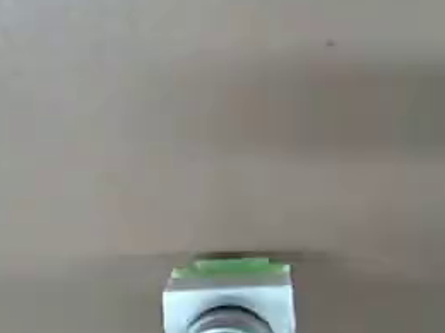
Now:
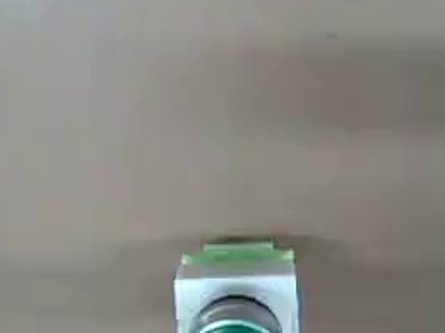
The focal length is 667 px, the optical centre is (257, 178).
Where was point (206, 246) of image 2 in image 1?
[197, 261]
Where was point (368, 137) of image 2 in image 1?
[364, 150]
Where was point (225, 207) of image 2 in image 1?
[216, 222]
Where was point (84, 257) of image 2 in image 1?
[70, 273]
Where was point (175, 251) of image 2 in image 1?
[164, 266]
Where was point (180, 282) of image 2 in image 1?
[169, 294]
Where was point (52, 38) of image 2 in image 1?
[38, 47]
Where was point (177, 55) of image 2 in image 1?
[166, 65]
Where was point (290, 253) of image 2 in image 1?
[286, 267]
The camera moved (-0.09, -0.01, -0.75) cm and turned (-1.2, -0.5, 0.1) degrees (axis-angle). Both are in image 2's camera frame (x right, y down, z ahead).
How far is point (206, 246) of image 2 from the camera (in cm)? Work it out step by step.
Match in image 1: (197, 261)
Lens distortion: small
Corrected for the turn = (197, 261) rotated by (1.2, 0.5, -0.1) degrees = (203, 247)
Shift in x = 203 - 206 = -3 px, too small to triangulate
Estimated depth ≈ 24.0 cm
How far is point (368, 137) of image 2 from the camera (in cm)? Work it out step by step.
Match in image 1: (364, 150)
Lens distortion: small
Corrected for the turn = (364, 150) rotated by (1.2, 0.5, -0.1) degrees = (370, 136)
Shift in x = 370 - 368 = 2 px, too small to triangulate
Estimated depth ≈ 23.7 cm
